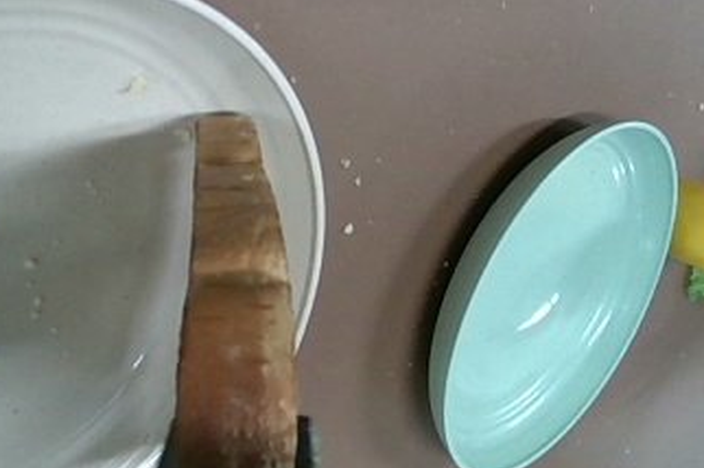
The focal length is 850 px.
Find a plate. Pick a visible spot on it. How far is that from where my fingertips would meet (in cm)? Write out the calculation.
Where the fingertips would meet: at (240, 465), depth ≈ 16.4 cm
Plate: at (560, 265), depth ≈ 46.3 cm
Forward = object depth - fingertip depth = 46.3 - 16.4 = 29.9 cm
Right of the fingertips ≈ 15.7 cm
Down from the fingertips ≈ 0.4 cm
Total distance = √(forward² + right² + down²) = √(29.9² + 15.7² + 0.4²) = 33.8 cm
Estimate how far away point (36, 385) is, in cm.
23.7
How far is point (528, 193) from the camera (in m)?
0.377
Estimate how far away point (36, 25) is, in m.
0.209
